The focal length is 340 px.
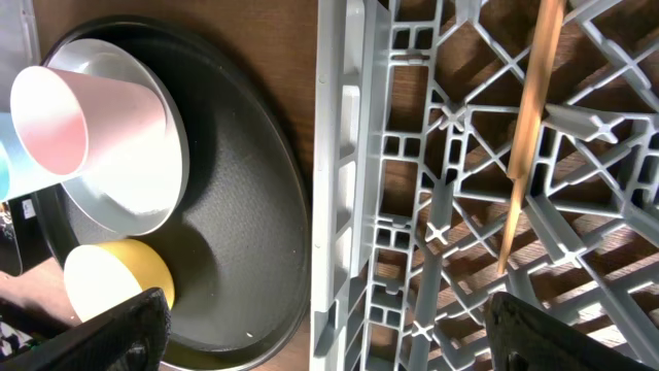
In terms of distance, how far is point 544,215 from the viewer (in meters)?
0.169

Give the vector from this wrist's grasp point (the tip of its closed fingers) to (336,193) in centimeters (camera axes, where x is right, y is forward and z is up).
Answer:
(0.5, 7.3, 3.1)

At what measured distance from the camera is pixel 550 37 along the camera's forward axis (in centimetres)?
17.3

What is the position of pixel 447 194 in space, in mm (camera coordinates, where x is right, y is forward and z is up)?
(72, 200, -6)

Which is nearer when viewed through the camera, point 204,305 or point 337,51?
point 337,51

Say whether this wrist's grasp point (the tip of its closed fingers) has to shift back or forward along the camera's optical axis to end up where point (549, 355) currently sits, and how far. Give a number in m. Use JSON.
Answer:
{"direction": "back", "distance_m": 0.025}

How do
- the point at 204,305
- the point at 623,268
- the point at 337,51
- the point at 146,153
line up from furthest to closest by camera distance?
the point at 204,305, the point at 146,153, the point at 623,268, the point at 337,51

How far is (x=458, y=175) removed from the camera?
0.216 metres

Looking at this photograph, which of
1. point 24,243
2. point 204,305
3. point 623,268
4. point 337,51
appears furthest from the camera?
point 24,243

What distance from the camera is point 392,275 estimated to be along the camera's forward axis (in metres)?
0.265

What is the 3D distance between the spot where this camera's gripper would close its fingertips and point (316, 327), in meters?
0.098

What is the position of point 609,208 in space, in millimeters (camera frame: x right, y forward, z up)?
(165, 193, -14)

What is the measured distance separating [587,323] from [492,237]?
0.089 metres

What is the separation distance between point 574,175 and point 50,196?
515mm

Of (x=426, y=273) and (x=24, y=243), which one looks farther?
(x=24, y=243)

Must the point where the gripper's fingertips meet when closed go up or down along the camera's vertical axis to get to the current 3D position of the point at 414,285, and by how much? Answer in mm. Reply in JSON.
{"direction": "down", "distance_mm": 43}

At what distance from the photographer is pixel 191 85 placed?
29.1cm

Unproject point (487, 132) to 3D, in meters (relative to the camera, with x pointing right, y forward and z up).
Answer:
(0.103, 0.213, 0.033)

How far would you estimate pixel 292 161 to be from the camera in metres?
0.264

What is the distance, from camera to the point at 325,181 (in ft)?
0.521

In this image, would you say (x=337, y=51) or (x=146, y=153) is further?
(x=146, y=153)

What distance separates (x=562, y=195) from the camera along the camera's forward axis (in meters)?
0.205

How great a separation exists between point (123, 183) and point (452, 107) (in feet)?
1.088

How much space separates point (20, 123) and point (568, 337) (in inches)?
13.47

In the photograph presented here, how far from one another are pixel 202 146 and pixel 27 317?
1.578 ft

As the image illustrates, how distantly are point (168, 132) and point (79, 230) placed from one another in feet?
0.697

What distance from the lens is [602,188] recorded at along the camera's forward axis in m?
0.197
